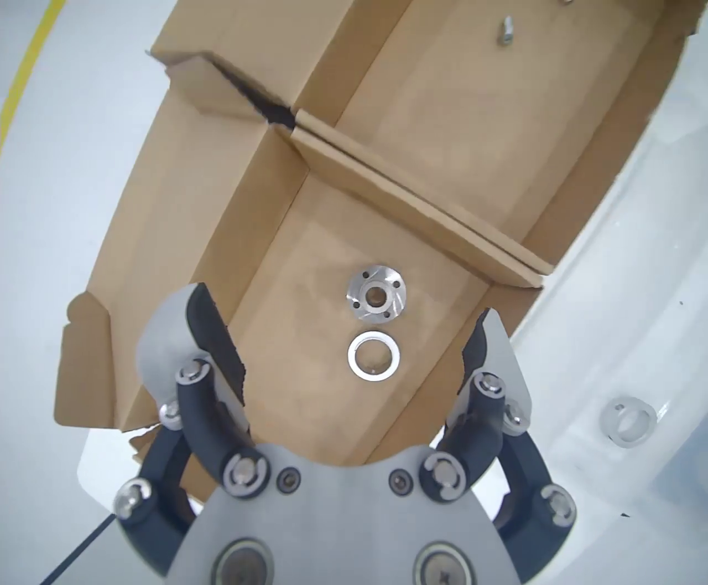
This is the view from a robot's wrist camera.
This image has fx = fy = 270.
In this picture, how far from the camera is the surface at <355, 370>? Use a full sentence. The estimated depth of the surface at <355, 370> from the camera is 25.5 cm.
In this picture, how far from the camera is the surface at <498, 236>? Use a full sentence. The estimated depth of the surface at <498, 236> from the camera is 17.7 cm.
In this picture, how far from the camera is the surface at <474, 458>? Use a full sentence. The estimated depth of the surface at <474, 458> from the camera is 6.4 cm.
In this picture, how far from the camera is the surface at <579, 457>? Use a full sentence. The estimated depth of the surface at <579, 457> from the camera is 25.8 cm.
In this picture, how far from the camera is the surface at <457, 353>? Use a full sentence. The estimated depth of the surface at <457, 353> from the camera is 23.7 cm.
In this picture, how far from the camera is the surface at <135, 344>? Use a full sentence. The estimated depth of the surface at <135, 344> from the camera is 25.0 cm.
